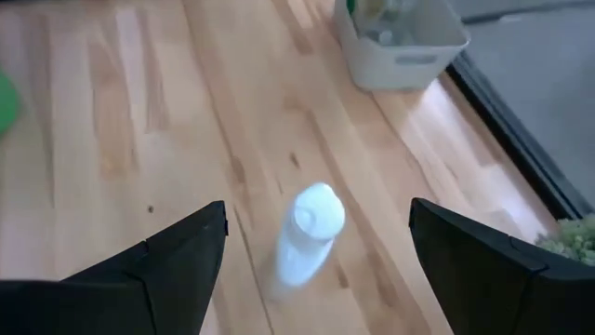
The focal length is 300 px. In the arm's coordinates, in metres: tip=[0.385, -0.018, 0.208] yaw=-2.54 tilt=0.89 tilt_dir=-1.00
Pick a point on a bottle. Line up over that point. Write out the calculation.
Bottle: at (314, 218)
Going straight down, the gripper lands at: (313, 254)
Gap right in the picture ≈ -0.001 m
Gap up in the picture ≈ 0.013 m
Picture right, in the arm's axes = (cos(yaw), sin(yaw)) = (cos(-2.54), sin(-2.54)) = (-0.824, -0.566)
Picture up, in the arm's axes = (-sin(yaw), cos(yaw)) = (0.566, -0.824)
Move = gap right · picture right + gap up · picture up = -0.001 · (-0.824, -0.566) + 0.013 · (0.566, -0.824) = (0.008, -0.010) m
Target = tip + move = (0.385, -0.018) + (0.008, -0.010) = (0.393, -0.028) m
Distance to move = √(0.008² + (-0.010)²) = 0.013 m
Lined up to begin with (within 0.02 m)? 0.013 < 0.02, so yes
